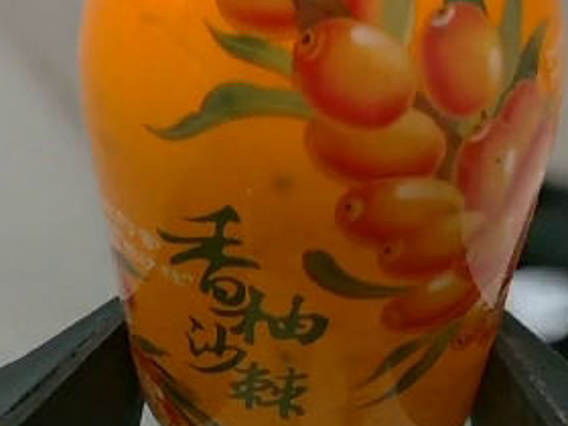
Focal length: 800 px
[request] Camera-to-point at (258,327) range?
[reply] 100 mm
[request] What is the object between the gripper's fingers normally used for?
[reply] Holding a drink
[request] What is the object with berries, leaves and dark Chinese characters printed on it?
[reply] A drink bottle
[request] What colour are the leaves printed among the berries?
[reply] Green
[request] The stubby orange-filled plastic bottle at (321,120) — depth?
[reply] 81 mm
